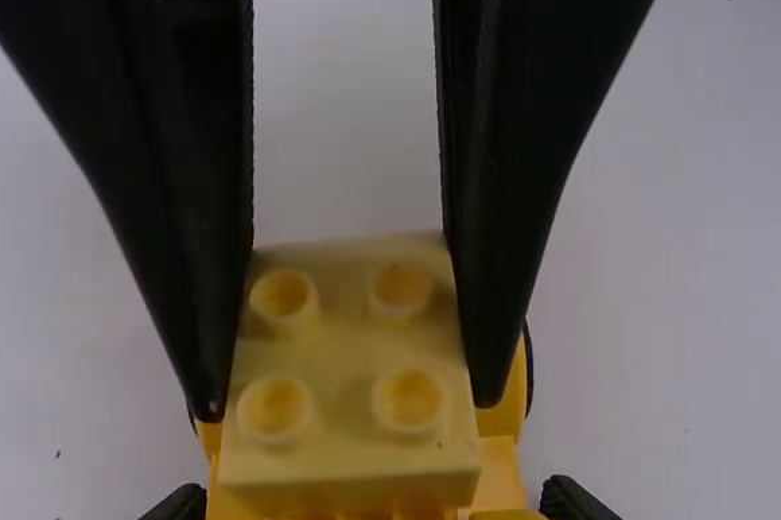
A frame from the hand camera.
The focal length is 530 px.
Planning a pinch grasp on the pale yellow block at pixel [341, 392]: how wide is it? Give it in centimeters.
Somewhere near 3.2 cm.
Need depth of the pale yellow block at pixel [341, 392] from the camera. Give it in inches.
2.7 in or so.
